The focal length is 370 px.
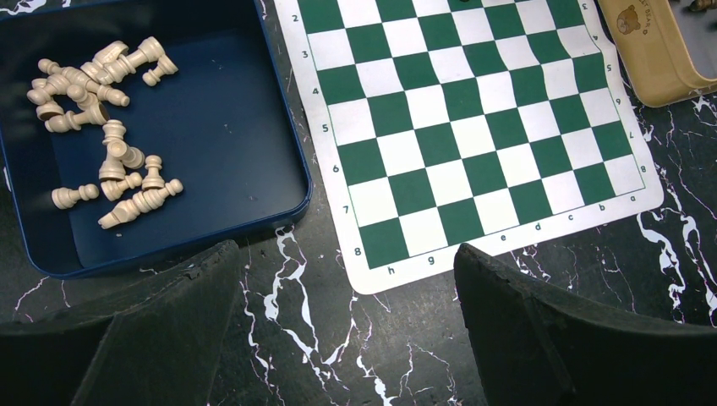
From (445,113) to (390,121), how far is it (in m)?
0.055

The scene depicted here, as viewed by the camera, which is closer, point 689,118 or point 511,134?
point 511,134

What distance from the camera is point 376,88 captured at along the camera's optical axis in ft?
1.107

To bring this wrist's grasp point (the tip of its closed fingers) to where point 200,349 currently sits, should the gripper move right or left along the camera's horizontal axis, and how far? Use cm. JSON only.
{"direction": "left", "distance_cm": 4.4}

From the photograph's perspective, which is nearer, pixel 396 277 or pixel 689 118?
pixel 396 277

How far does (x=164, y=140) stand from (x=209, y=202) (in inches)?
2.52

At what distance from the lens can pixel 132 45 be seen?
0.304 m

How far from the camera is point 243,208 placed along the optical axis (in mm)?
302

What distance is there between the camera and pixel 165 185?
0.936ft

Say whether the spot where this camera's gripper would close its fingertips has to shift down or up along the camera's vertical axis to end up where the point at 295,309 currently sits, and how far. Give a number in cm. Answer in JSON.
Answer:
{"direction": "down", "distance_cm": 6.6}

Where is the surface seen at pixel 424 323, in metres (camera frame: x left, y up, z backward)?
(-0.062, -0.100, -0.312)

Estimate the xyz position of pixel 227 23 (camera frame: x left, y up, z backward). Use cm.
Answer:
(10.7, 15.8, -31.2)

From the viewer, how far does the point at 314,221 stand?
31.1 cm

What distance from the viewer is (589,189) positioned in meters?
0.356

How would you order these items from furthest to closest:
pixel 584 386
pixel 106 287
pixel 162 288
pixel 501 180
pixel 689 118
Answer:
pixel 689 118 → pixel 501 180 → pixel 106 287 → pixel 162 288 → pixel 584 386

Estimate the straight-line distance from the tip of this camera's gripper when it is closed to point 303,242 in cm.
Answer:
16.3

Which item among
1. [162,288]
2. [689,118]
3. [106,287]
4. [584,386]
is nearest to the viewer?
[584,386]

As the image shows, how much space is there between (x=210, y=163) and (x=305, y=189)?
0.269 ft

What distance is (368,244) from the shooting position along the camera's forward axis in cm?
31.5

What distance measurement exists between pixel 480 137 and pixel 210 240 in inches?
10.06

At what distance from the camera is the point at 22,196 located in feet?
0.779

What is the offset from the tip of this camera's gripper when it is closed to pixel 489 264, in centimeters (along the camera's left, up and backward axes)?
(-4.6, -0.1, 3.4)

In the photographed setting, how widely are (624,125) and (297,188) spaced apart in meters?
0.341

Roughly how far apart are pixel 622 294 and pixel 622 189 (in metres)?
0.104

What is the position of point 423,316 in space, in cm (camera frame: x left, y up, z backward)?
(-6.1, -9.4, -31.3)

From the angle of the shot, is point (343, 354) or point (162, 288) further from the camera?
point (343, 354)

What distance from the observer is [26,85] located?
27.6 cm
